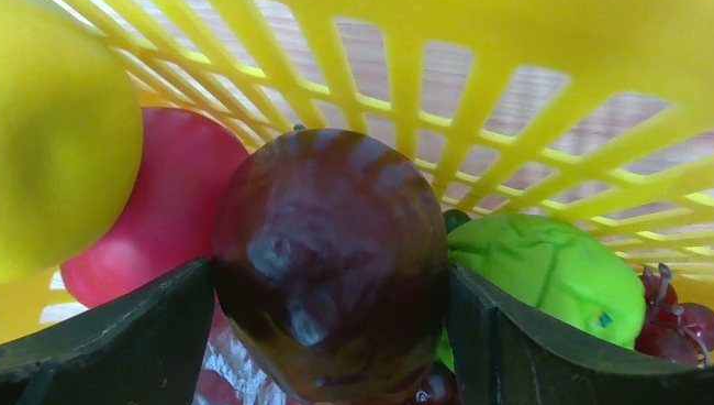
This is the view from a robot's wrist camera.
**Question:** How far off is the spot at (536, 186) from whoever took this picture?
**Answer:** Roughly 137 mm.

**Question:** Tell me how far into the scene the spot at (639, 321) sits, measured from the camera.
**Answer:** Roughly 139 mm from the viewpoint.

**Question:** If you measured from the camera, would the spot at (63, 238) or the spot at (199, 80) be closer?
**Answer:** The nearer one is the spot at (63, 238).

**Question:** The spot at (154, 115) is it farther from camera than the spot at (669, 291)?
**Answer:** Nope.

